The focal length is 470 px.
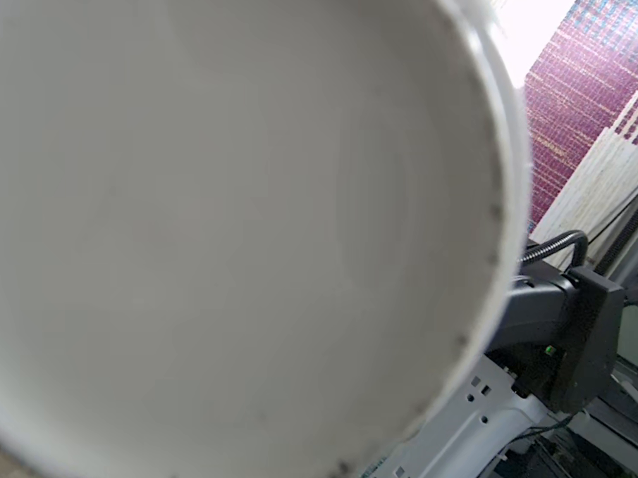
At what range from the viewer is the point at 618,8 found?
0.755 metres

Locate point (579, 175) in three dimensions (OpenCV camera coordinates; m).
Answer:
(0.361, -0.094, 0.804)

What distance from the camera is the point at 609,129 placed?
79.4 centimetres

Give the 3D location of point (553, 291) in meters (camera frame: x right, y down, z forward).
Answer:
(0.170, 0.033, 0.430)

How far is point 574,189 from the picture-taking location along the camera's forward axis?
80.7 cm

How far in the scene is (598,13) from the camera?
75.2cm

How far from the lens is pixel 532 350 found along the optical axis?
0.454 m

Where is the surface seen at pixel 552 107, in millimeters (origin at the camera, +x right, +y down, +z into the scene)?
(320, -184, 773)

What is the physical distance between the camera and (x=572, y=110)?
77.9cm

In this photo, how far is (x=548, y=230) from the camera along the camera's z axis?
2.681 ft

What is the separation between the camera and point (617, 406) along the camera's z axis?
84.0cm

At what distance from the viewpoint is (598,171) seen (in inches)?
31.76
